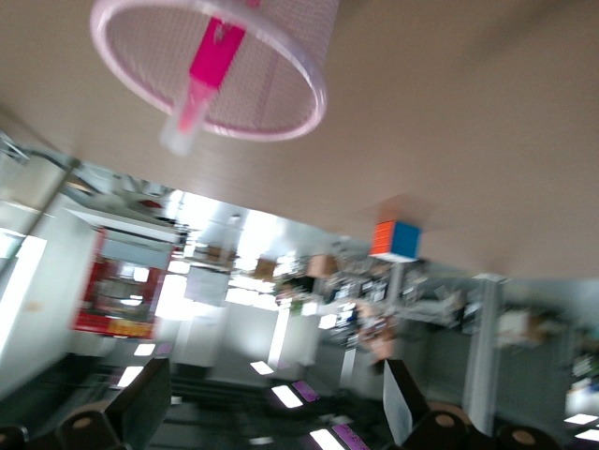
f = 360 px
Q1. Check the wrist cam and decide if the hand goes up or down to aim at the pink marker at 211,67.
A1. up

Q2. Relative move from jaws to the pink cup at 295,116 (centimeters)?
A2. 0.7 centimetres to the right; 11.6 centimetres up; 2.7 centimetres forward

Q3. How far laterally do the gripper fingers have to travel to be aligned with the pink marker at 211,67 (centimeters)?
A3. 2.9 centimetres to the left

